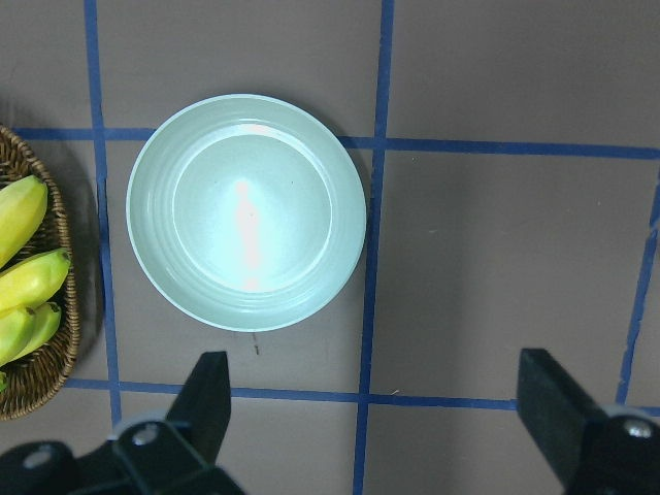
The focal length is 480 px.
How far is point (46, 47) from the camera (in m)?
0.40
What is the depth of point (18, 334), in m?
0.37
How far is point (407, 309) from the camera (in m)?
0.44
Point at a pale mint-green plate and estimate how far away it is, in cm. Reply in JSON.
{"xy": [245, 217], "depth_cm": 41.5}
